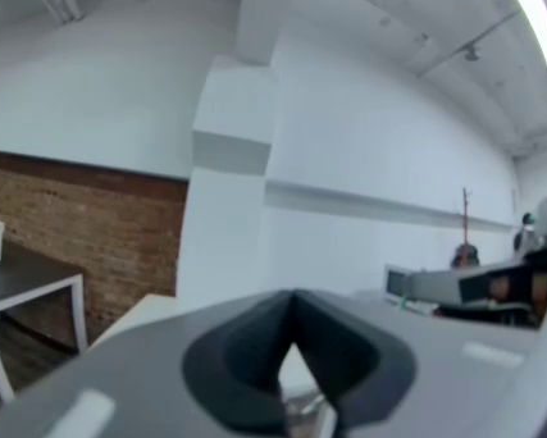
[request] How much distance lies between the surface at [155, 222] and the surface at [150, 155], point to point, in m?
[reply] 0.40
[request] In this picture, how far from the camera is the surface at [367, 196], in m?
[reply] 1.25
[request] What's the spatial distance between the surface at [378, 206] and the surface at [367, 196], in m?
[reply] 0.29
[request] Quick sanity check: the surface at [450, 163] more than 3.1 meters out from the camera?
[reply] no
[request] Work out how far the surface at [369, 51] is from the surface at [158, 156]. (Unit: m)
[reply] 2.18
[request] Tell me how far into the scene the surface at [155, 222] sits, measured from the camera. (Unit: m)
[reply] 1.11
